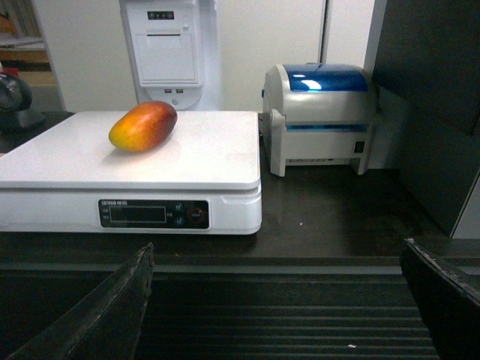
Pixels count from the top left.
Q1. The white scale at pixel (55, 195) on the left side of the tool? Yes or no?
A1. yes

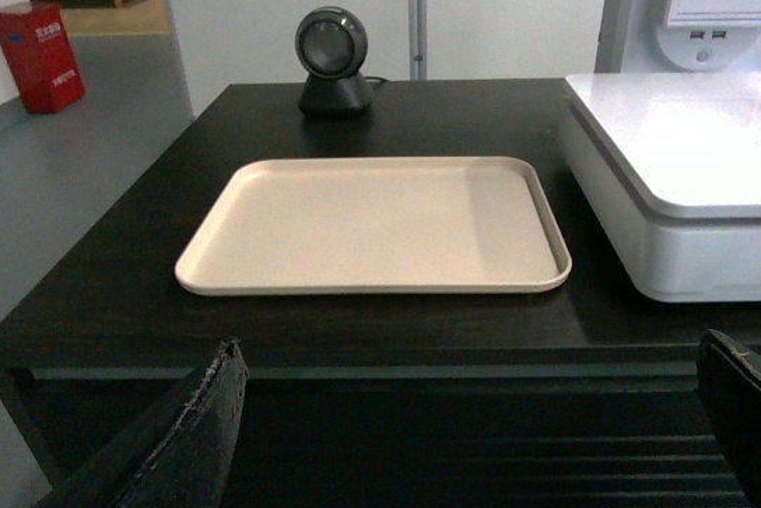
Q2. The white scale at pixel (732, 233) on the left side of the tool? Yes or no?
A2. no

